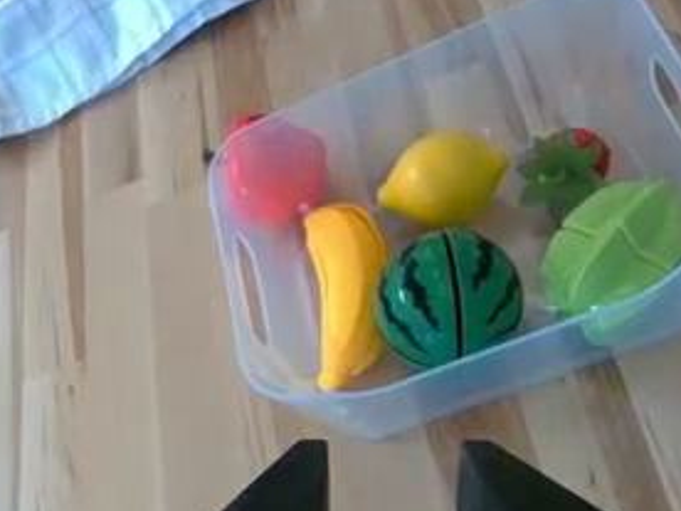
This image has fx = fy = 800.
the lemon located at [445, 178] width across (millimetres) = 47
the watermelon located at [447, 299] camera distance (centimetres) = 33
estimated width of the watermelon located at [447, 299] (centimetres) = 6
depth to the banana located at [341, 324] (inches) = 14
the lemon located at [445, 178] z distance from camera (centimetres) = 36
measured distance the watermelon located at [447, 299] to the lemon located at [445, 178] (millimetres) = 64
